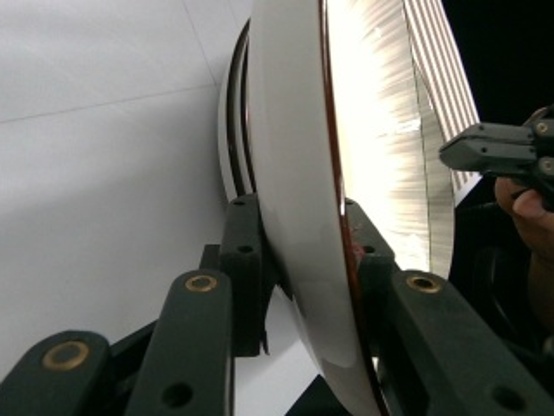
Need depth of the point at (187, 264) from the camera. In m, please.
0.146 m from the camera.
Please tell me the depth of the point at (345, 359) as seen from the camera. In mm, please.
I'd say 75 mm.
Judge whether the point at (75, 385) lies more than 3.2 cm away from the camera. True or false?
True
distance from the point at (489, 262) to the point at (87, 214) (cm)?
About 37.8 cm.
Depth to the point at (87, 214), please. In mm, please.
Close to 122 mm.
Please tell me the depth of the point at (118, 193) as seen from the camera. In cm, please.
It's roughly 13.1 cm from the lens.
